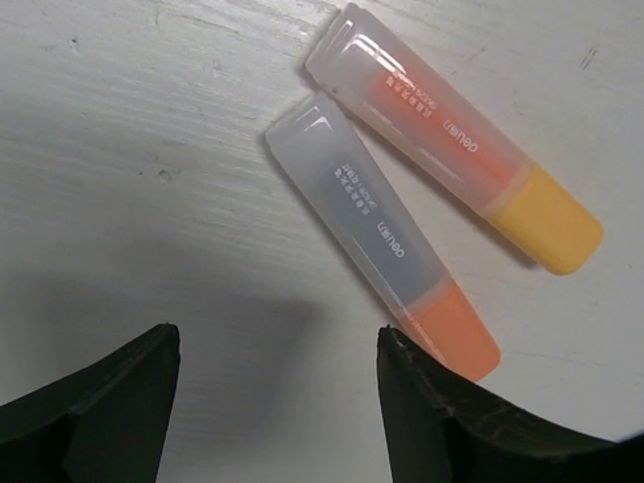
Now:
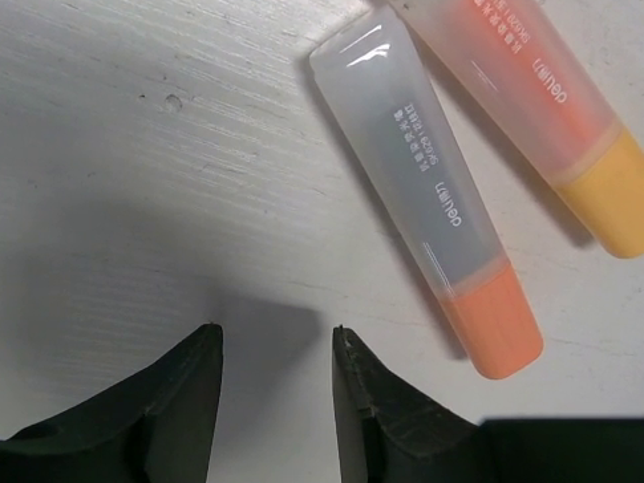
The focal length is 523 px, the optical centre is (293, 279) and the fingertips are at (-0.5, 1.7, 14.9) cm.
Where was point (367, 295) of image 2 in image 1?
[343, 318]
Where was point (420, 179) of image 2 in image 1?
[363, 221]
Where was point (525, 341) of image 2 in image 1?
[482, 354]
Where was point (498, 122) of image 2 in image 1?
[427, 171]
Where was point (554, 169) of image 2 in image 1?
[481, 204]
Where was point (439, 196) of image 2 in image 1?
[381, 233]
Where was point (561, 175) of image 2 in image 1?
[488, 209]
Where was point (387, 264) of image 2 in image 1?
[354, 292]
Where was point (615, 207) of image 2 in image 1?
[541, 232]
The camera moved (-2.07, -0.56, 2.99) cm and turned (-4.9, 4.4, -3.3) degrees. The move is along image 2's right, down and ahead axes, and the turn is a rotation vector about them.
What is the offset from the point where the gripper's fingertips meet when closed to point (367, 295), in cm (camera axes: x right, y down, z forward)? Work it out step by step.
Same point in image 1: (343, 318)
Lens distortion: small
Without the rotation = (343, 318) rotated by (4.9, -4.4, 3.3) degrees = (302, 275)
Shift in x = 302 − 367 = -65 px
Pixels from centre = 302 − 293 = 9 px
Depth = (focal length × move right − pixels from centre × move ahead) ÷ shift = (523 × (-2.07) − 9 × 2.99) ÷ (-65) = (-1082.61 − 26.91) ÷ (-65) = -1109.52 ÷ (-65) = 17.1 cm
Right of the camera = (x − centre x) × depth ÷ focal length = (367 − 293) × 17.1 ÷ 523 = 2.4 cm
Down from the camera = (y − centre y) × depth ÷ focal length = (295 − 279) × 17.1 ÷ 523 = 0.5 cm
Offset = (right, down, depth) − fingertips = (2.4, 0.5, 17.1) − (-0.5, 1.7, 14.9) = (2.9, -1.2, 2.2) cm
Between the fingers? no
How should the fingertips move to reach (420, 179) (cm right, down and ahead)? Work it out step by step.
Same point in image 1: (363, 221)
Lens distortion: small
Without the rotation = (363, 221) rotated by (4.9, -4.4, 3.3) degrees = (328, 179)
Shift in x = 328 − 420 = -92 px
Pixels from centre = 328 − 293 = 35 px
Depth = (focal length × move right − pixels from centre × move ahead) ÷ shift = (523 × (-2.07) − 35 × 2.99) ÷ (-92) = (-1082.61 − 104.65) ÷ (-92) = -1187.26 ÷ (-92) = 12.9 cm
Right of the camera = (x − centre x) × depth ÷ focal length = (420 − 293) × 12.9 ÷ 523 = 3.1 cm
Down from the camera = (y − centre y) × depth ÷ focal length = (179 − 279) × 12.9 ÷ 523 = -2.5 cm
Offset = (right, down, depth) − fingertips = (3.1, -2.5, 12.9) − (-0.5, 1.7, 14.9) = (3.6, -4.2, -2.0) cm
Between the fingers? no
